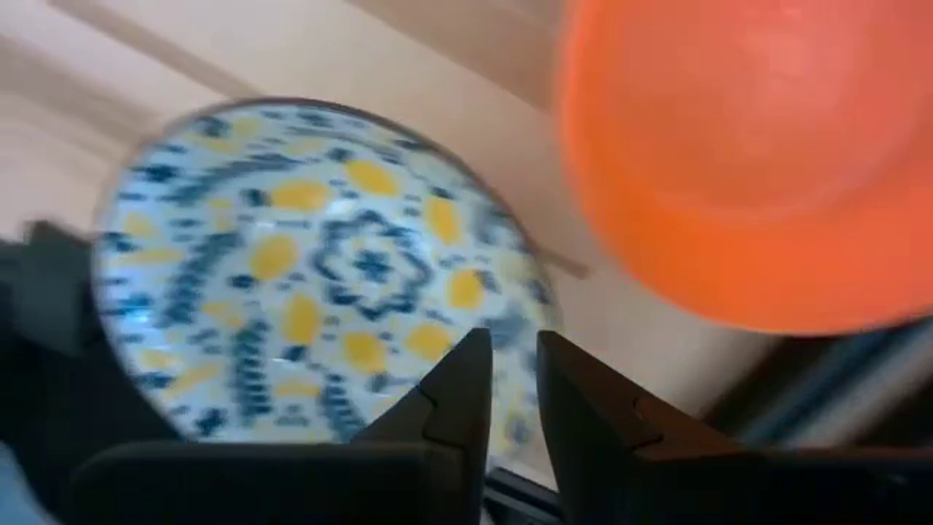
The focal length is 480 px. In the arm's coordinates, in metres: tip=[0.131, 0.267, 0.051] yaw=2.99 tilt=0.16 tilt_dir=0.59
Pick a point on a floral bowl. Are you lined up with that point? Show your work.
Floral bowl: at (314, 277)
Going straight down, the gripper lands at: (521, 239)
Offset right in the image ~ -0.069 m
Offset up in the image ~ -0.010 m
Image right, in the arm's axes = (cos(yaw), sin(yaw)) = (cos(2.99), sin(2.99)) = (-0.989, 0.151)
Image up, in the arm's axes = (-sin(yaw), cos(yaw)) = (-0.151, -0.989)
Move = offset right * image right + offset up * image up = -0.069 * (-0.989, 0.151) + (-0.010) * (-0.151, -0.989) = (0.070, -0.001) m
New position = tip + move = (0.131, 0.267) + (0.070, -0.001) = (0.201, 0.266) m
Length of the move = sqrt(0.070**2 + (-0.001)**2) = 0.070 m
Lined up (within 0.02 m)? 0.070 >= 0.02, so no
